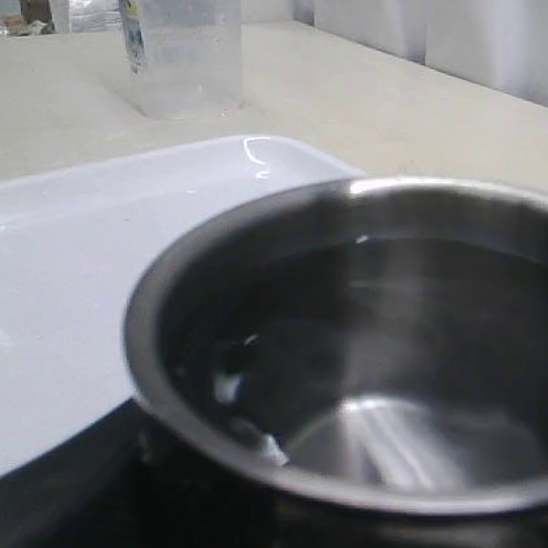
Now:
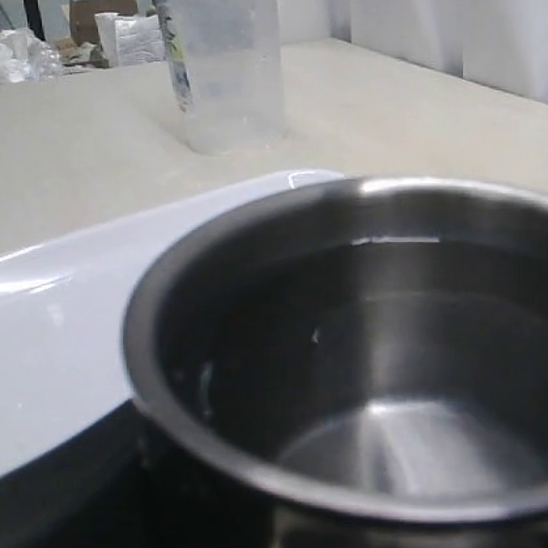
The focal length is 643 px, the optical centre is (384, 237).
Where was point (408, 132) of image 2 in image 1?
[368, 111]
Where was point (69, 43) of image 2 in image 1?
[19, 20]
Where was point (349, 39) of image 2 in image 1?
[312, 23]
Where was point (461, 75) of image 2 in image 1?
[423, 62]
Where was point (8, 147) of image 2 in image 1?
out of view
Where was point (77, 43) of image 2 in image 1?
[27, 21]
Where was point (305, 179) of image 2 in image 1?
[261, 144]
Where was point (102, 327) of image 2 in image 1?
[35, 275]
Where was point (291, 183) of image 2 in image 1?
[246, 149]
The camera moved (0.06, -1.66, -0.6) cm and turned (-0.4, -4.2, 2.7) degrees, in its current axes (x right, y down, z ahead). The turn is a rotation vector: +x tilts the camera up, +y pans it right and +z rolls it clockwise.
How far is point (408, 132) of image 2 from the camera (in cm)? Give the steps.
Same point in image 1: (368, 111)
Lens distortion: small
Corrected for the turn = (368, 111) rotated by (0.4, 4.2, -2.7) degrees = (409, 106)
Parallax in y = 106 - 132 = -26 px
Pixels from centre = 106 - 237 = -131 px
Depth = (focal length * move down - pixels from centre * move ahead) / parallax = (643 * (-1.66) - (-131) * (-0.6)) / (-26) = (-1067.38 - 78.6) / (-26) = -1145.98 / (-26) = 44.1 cm
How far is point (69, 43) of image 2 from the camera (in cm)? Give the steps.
Same point in image 1: (19, 20)
Lens distortion: small
Corrected for the turn = (19, 20) rotated by (0.4, 4.2, -2.7) degrees = (69, 39)
Parallax in y = 39 - 43 = -4 px, too small to triangulate
Estimated depth: about 327.2 cm
